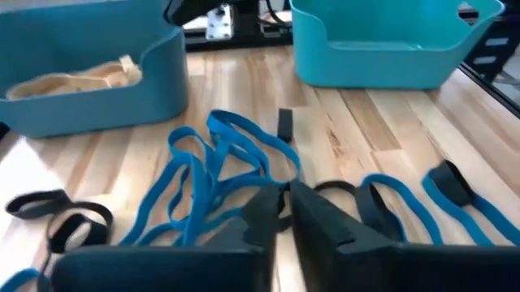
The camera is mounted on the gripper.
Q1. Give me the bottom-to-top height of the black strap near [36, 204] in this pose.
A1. About 0.7 in.

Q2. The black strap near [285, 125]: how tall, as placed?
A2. About 0.7 in.

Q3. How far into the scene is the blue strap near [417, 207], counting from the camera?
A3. About 10.5 in.

